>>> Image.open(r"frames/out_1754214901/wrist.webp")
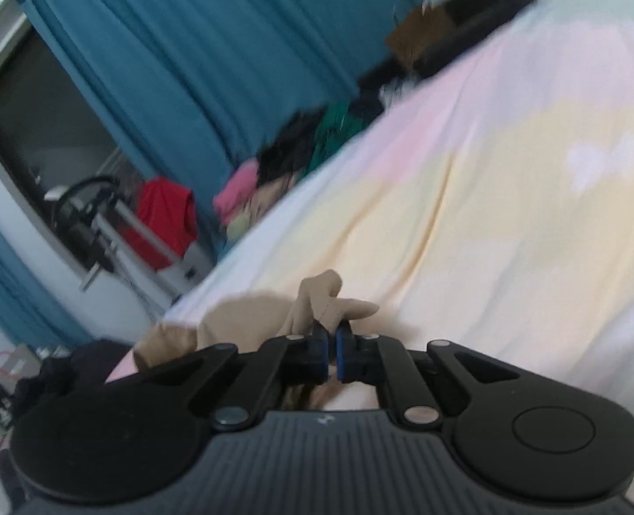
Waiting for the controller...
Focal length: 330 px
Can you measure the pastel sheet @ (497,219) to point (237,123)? Approximately 52.5 inches.
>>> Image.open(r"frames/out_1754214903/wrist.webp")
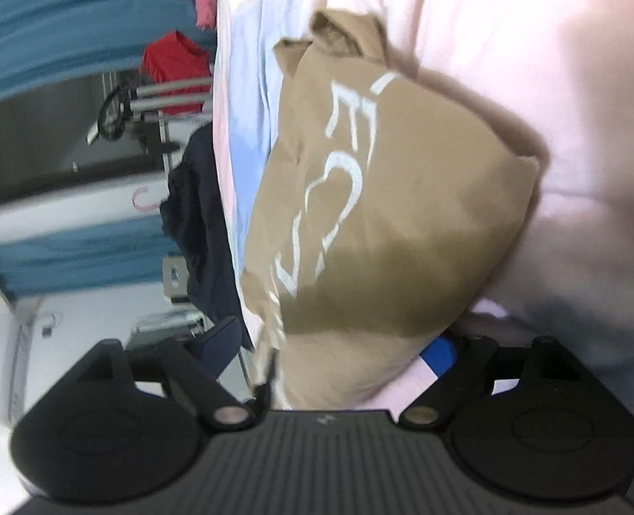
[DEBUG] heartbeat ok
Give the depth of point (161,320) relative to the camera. Approximately 80.8 inches.
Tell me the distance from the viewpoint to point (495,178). Approximately 2.8 inches.
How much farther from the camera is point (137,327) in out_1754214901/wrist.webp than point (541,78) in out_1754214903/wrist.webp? 62.6 inches.
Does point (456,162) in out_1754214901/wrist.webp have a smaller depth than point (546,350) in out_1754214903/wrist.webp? No.
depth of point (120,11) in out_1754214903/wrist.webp Approximately 37.8 inches.
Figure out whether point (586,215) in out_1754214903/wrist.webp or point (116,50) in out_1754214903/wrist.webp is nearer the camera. Point (586,215) in out_1754214903/wrist.webp.
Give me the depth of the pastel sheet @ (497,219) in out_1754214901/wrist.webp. Approximately 7.1 inches.
